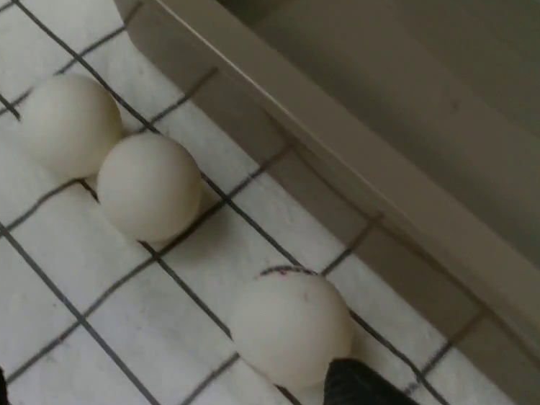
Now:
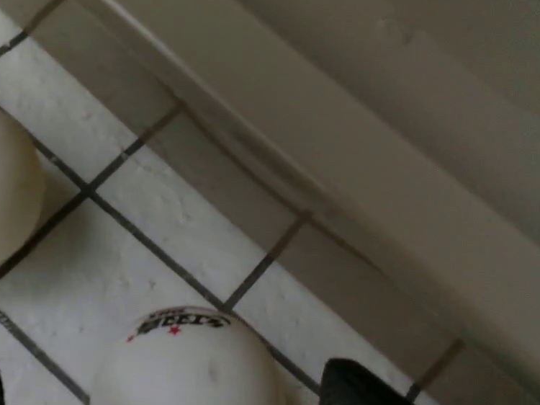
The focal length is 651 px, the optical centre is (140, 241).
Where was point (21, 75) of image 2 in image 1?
[183, 123]
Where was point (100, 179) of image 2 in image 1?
[234, 192]
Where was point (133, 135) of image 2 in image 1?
[257, 165]
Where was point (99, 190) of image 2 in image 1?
[233, 199]
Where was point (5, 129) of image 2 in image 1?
[181, 154]
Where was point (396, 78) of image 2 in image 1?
[445, 135]
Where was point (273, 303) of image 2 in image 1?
[350, 281]
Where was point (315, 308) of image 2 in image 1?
[375, 283]
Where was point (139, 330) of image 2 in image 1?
[260, 275]
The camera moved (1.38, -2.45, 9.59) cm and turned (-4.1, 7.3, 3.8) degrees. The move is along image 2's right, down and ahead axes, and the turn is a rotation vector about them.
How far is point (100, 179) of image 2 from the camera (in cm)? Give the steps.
In image 1: (234, 192)
Lens distortion: small
Corrected for the turn = (234, 192) rotated by (4.1, -7.3, -3.8) degrees = (146, 142)
Shift in x = 146 - 100 = 46 px
Pixels from centre = 146 - 140 = 6 px
Depth = (focal length × move right - pixels from centre × move ahead) / shift = (651 × 1.38 - 6 × 9.59) / 46 = (898.38 - 57.54) / 46 = 840.84 / 46 = 18.3 cm
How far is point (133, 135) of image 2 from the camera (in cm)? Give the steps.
In image 1: (257, 165)
Lens distortion: small
Corrected for the turn = (257, 165) rotated by (4.1, -7.3, -3.8) degrees = (167, 114)
Shift in x = 167 - 133 = 34 px
Pixels from centre = 167 - 140 = 27 px
Depth = (focal length × move right - pixels from centre × move ahead) / shift = (651 × 1.38 - 27 × 9.59) / 34 = (898.38 - 258.93) / 34 = 639.45 / 34 = 18.8 cm
